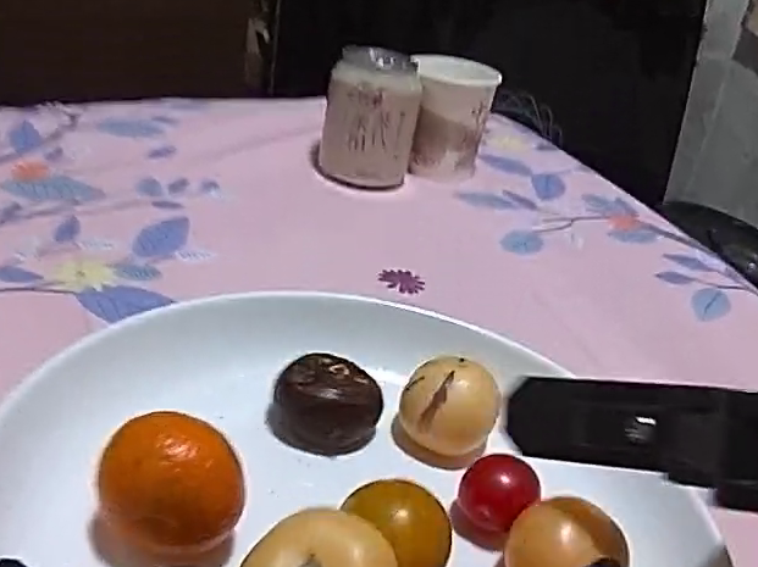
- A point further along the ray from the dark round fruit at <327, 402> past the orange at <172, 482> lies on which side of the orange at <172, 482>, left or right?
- left
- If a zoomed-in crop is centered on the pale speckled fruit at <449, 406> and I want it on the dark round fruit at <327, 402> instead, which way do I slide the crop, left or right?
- left
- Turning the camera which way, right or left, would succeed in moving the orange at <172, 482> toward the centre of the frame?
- left
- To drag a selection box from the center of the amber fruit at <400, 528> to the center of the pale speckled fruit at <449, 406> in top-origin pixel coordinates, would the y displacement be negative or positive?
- negative
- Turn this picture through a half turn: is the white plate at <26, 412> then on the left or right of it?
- right
